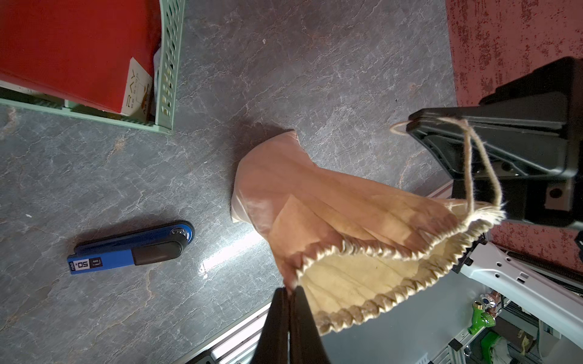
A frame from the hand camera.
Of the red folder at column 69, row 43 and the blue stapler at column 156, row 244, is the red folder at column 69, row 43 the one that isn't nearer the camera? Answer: No
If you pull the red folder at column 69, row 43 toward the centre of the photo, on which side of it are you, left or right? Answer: Right
